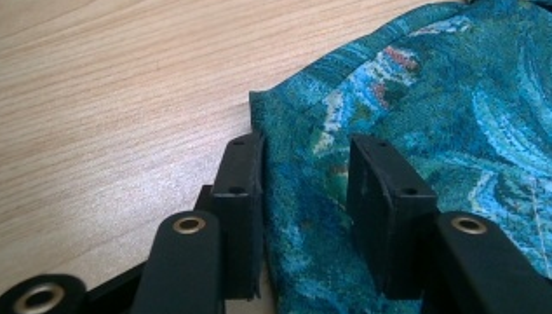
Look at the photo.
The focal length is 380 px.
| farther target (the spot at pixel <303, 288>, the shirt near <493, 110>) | shirt near <493, 110> |
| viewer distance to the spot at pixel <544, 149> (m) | 0.120 |
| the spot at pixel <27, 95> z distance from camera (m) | 0.123 |
